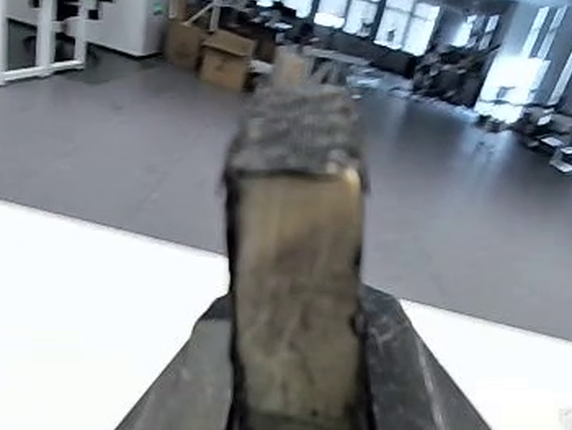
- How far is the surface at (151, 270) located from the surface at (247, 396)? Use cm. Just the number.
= 37.4
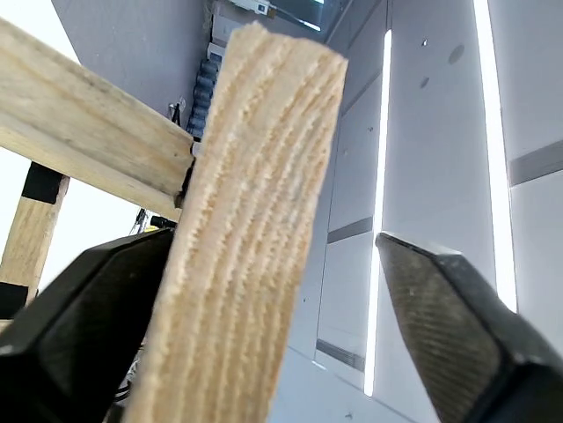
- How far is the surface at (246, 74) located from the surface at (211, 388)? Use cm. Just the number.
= 7.8
